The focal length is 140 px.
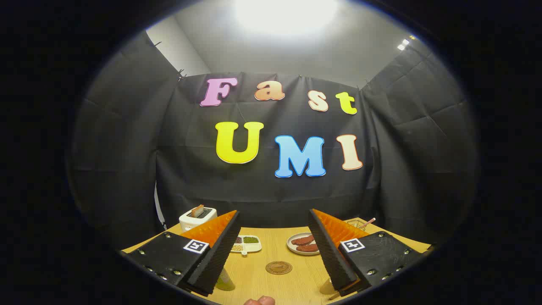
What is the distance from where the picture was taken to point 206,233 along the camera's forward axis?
0.286 ft

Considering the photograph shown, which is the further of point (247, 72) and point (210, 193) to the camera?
point (247, 72)

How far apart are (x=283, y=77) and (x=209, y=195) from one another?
115.1cm

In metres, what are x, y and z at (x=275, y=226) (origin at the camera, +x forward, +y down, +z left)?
(0.759, 0.486, -0.002)

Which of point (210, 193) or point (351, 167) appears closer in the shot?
point (210, 193)

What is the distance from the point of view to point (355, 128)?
953 millimetres

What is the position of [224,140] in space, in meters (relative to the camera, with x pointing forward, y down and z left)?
(0.815, -0.122, 0.316)

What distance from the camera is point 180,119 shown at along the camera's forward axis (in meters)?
0.784

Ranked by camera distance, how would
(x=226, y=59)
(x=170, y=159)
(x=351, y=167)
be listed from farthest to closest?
1. (x=226, y=59)
2. (x=351, y=167)
3. (x=170, y=159)

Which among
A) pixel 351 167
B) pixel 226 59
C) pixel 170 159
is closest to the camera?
pixel 170 159

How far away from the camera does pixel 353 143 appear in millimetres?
924

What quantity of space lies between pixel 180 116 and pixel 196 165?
438 millimetres

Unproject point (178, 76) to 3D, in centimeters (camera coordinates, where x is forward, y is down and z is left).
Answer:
(77.9, -82.4, 85.6)

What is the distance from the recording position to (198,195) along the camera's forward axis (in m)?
0.731

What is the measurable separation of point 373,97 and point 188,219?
63.44 inches

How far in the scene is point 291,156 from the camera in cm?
85.8

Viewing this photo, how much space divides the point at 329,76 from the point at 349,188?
62.12 inches

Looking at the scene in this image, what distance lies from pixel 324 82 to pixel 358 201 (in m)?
1.173

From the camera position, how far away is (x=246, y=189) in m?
0.782

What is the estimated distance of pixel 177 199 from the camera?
0.701m

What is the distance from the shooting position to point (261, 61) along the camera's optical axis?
137.2 centimetres

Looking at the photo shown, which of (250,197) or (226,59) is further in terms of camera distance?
(226,59)

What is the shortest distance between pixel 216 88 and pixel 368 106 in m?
1.327
